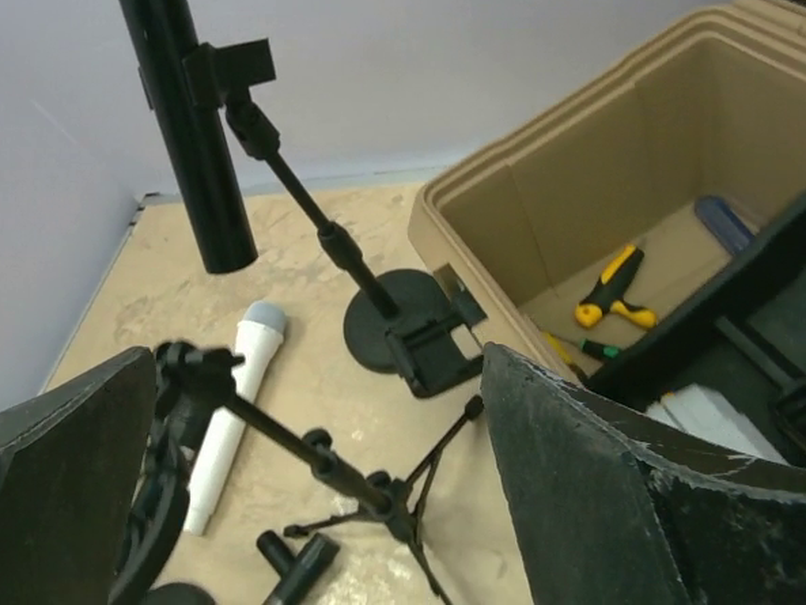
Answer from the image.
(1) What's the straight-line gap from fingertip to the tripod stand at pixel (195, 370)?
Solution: 10.3 cm
